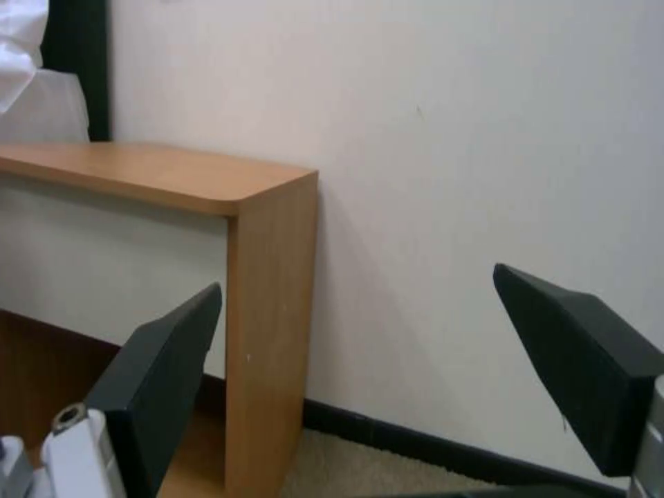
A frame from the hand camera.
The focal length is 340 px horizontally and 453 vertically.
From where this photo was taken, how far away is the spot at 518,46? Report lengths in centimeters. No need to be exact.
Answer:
It's roughly 55 centimeters from the lens.
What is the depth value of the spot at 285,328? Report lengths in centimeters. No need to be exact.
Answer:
Looks like 55 centimeters.
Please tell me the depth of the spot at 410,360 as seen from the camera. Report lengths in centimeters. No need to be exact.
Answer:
It's 69 centimeters away.
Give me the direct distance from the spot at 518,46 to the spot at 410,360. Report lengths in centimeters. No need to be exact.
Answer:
Best guess: 47 centimeters.
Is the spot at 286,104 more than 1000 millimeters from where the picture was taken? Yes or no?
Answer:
no
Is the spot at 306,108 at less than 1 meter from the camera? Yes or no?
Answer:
yes
